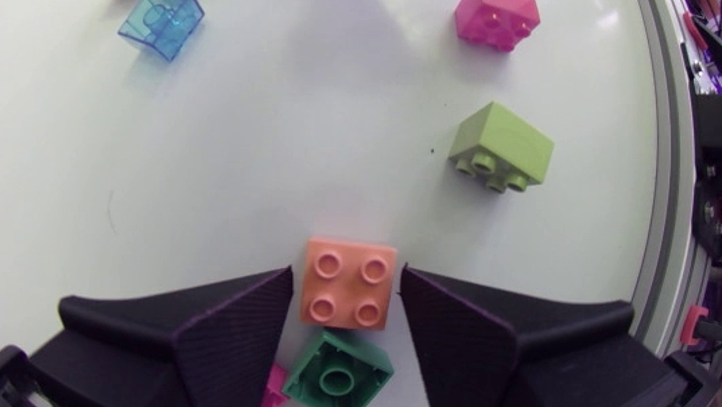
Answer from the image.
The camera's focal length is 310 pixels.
Query: Between the small orange brick at (x=350, y=283) and the surface at (x=288, y=126), which is further from where the shot was taken? Reply in plain English.
Result: From the camera's viewpoint, the farther of the surface at (x=288, y=126) and the small orange brick at (x=350, y=283) is the surface at (x=288, y=126).
Query: How far off is the small green brick at (x=337, y=376) from whoever took this picture? Reply in plain English.
Result: The camera sees the small green brick at (x=337, y=376) at a depth of 0.107 m.
Query: Could you check which is nearer to the camera, the surface at (x=489, y=264) or the surface at (x=294, y=378)? Reply in plain English.
Result: Looking at the surface at (x=489, y=264) and the surface at (x=294, y=378), what sits nearer the lens is the surface at (x=294, y=378).
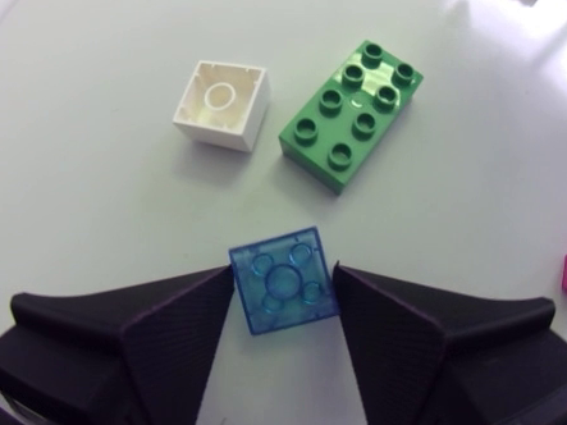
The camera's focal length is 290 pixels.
Query: How far off is the small white square brick at (x=223, y=103) from whoever took this picture? Reply in plain English.
Result: The camera sees the small white square brick at (x=223, y=103) at a depth of 0.110 m.
Query: Could you check which is nearer to the camera, the surface at (x=160, y=154) or the large green eight-stud brick at (x=351, y=113)? Reply in plain English.
Result: Looking at the surface at (x=160, y=154) and the large green eight-stud brick at (x=351, y=113), what sits nearer the lens is the large green eight-stud brick at (x=351, y=113).
